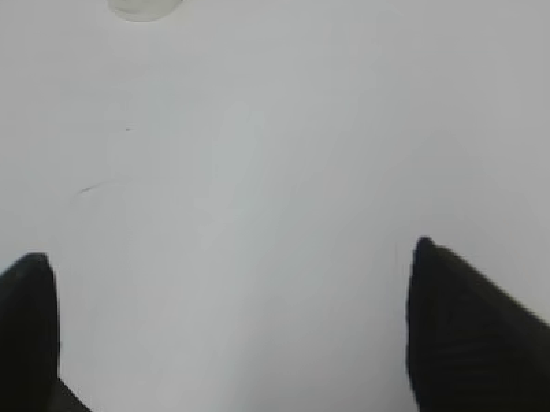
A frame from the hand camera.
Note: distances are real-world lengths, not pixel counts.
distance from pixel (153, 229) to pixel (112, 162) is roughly 54 millimeters
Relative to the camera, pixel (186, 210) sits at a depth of 379 millimeters.
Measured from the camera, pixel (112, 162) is 396 millimeters away.
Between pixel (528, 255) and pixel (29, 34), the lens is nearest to pixel (528, 255).
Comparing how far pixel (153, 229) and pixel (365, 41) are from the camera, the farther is pixel (365, 41).
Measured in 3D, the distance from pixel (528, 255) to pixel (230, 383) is 166 millimeters.
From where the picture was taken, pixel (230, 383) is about 332 millimeters away.
